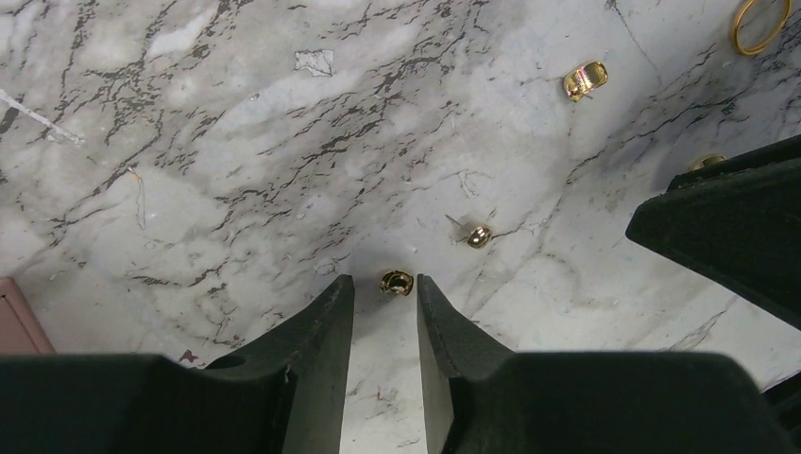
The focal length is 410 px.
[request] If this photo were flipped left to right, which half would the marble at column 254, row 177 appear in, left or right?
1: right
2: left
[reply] 1
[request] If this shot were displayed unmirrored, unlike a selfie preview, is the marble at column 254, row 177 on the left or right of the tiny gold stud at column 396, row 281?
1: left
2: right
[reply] 1
